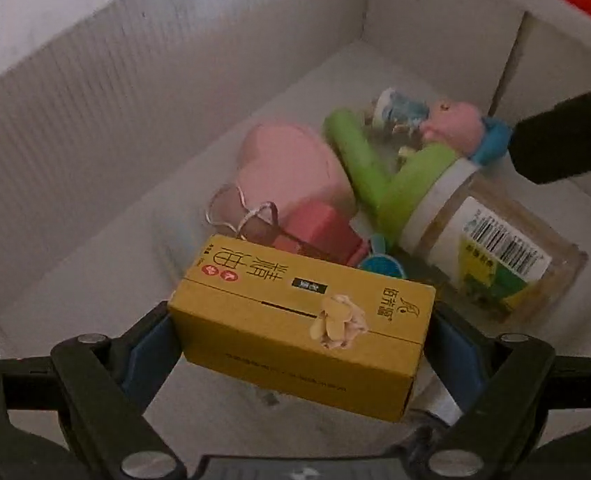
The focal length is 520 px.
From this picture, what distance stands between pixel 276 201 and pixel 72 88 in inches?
3.72

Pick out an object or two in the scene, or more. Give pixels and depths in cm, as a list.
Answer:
- yellow carton (308,321): 12.4 cm
- white box (140,84): 19.9 cm
- pink clip (319,227): 20.2 cm
- labelled jar (489,257): 17.2 cm

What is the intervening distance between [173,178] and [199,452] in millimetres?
129

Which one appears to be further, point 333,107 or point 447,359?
point 333,107

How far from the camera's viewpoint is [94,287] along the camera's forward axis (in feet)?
0.72

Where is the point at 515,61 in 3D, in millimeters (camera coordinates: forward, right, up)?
(223, 106, 84)

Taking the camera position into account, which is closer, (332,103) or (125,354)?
(125,354)

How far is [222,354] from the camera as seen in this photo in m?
0.13

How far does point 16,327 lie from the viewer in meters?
0.21

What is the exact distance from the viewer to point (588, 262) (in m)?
0.22

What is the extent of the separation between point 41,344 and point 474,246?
0.18 meters

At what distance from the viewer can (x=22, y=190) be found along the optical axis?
0.600ft

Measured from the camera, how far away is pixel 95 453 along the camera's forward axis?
67 millimetres

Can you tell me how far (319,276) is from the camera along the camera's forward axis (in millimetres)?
133

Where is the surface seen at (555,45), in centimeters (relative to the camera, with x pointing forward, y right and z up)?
(19.8, 11.5, 8.4)

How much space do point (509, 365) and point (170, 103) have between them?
0.18 metres

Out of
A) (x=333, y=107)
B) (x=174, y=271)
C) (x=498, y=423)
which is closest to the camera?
(x=498, y=423)

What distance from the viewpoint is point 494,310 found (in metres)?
0.18
